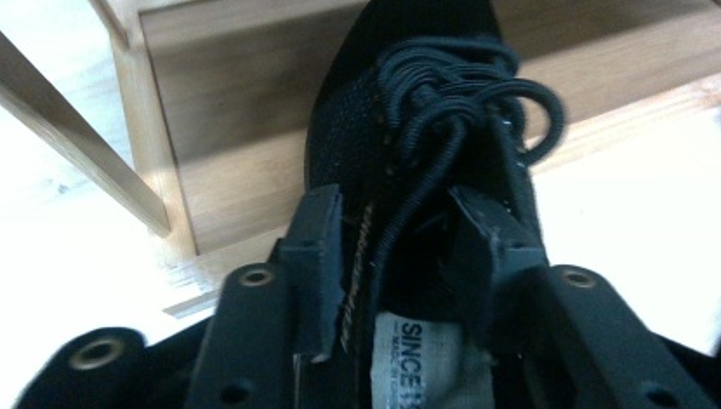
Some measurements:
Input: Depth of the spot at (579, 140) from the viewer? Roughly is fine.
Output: 23 cm.
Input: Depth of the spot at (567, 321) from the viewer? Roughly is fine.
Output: 6 cm.
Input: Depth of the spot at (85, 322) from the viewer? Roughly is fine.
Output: 17 cm.
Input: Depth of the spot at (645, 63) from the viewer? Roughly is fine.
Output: 27 cm.
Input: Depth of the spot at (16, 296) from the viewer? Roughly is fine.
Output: 18 cm.
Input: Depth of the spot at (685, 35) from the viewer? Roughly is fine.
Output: 28 cm.
